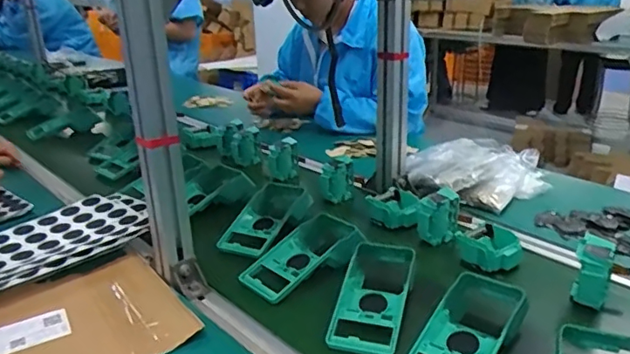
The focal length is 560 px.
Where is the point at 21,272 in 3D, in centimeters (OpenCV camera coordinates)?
(-39.9, 13.0, 75.5)

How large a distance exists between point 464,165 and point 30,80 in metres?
2.293

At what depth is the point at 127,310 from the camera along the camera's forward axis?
71.6 cm

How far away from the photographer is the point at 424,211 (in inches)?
33.37

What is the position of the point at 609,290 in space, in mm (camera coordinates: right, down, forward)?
(388, 150, 734)

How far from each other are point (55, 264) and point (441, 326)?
1.757 ft

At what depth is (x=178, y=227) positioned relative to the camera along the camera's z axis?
0.738m

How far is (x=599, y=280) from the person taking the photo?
2.271 feet

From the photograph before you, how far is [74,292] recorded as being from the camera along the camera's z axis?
2.478 ft

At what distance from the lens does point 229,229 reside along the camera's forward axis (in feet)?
2.938

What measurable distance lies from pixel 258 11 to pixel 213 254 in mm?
2161

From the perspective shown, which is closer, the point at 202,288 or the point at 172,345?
the point at 172,345

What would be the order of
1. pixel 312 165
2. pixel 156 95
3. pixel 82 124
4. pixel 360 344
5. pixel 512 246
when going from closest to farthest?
pixel 360 344 < pixel 156 95 < pixel 512 246 < pixel 312 165 < pixel 82 124

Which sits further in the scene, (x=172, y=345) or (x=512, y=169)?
(x=512, y=169)

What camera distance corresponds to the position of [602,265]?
2.269 feet

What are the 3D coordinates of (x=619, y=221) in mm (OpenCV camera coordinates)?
(506, 73, 923)

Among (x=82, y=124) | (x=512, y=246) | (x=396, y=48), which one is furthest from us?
(x=82, y=124)

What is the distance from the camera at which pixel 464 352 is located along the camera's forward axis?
0.614m

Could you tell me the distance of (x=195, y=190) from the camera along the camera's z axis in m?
1.061

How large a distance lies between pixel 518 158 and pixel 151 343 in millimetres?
746

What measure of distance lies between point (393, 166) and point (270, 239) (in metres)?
0.293

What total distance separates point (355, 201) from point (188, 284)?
429mm

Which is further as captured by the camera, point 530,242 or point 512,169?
point 512,169
